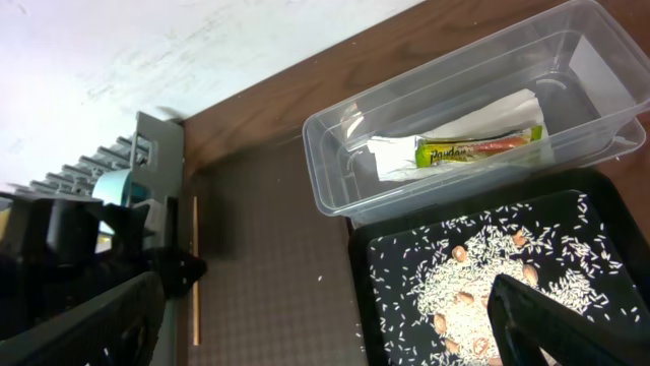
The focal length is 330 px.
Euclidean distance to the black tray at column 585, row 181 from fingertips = 36.5 centimeters
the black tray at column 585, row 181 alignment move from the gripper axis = right: 27.0 centimeters; down: 6.8 centimeters
